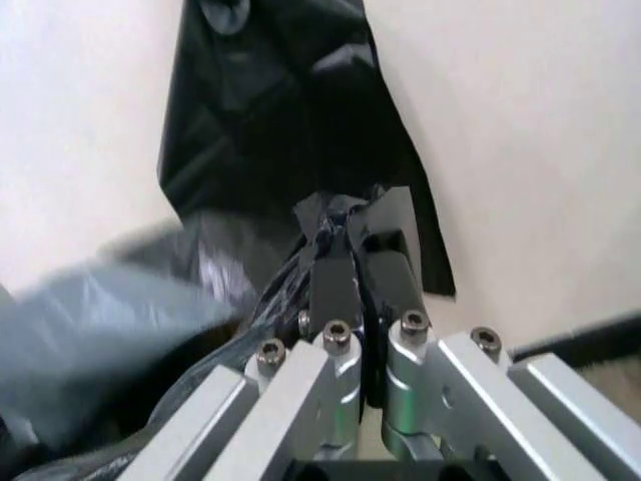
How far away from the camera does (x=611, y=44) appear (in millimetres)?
311

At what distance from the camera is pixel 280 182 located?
0.42 meters

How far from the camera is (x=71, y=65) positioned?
42.0cm

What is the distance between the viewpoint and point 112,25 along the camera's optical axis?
39.1cm

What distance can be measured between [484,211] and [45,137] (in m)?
0.61

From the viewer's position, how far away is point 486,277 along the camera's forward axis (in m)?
0.43

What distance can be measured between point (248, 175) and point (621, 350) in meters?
0.54

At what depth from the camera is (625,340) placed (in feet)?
1.44

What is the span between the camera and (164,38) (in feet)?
1.26

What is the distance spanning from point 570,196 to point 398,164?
21.9 cm

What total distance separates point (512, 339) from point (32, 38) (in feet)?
2.35

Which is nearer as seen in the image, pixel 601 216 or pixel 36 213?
pixel 601 216

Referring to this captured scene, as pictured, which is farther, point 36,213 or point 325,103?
point 36,213

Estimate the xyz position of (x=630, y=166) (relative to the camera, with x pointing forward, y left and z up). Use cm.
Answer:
(35.0, -34.1, 6.1)

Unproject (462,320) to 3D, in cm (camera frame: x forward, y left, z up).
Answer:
(46.6, -20.9, -8.4)

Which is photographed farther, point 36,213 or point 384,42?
point 36,213

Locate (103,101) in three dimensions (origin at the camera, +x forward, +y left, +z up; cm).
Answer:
(43.1, 28.5, 14.1)

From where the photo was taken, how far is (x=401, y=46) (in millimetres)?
347

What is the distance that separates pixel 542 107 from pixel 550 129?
22mm

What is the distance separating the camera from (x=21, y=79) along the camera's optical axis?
0.44m

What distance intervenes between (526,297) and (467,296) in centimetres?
7.4
